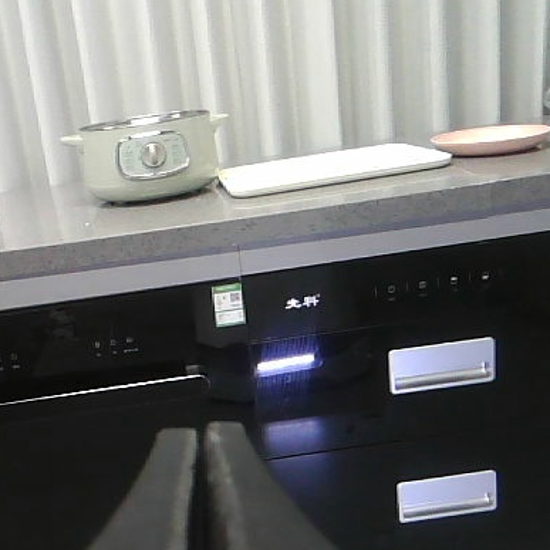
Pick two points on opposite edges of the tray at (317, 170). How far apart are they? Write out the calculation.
True span: about 38.5 cm
Opposite edges: (220, 185), (442, 151)
Span in the image = sqrt((442 - 220)^2 + (185 - 151)^2) = 225 px
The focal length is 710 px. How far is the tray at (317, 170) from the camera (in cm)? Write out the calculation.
Depth = focal length * true span / span in the image = 710 * 38.5 / 225 = 121.5 cm
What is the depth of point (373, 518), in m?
1.166
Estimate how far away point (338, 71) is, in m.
1.559
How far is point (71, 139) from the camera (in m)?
1.228
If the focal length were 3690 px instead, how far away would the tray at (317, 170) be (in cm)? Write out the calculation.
Depth = focal length * true span / span in the image = 3690 * 38.5 / 225 = 631.4 cm
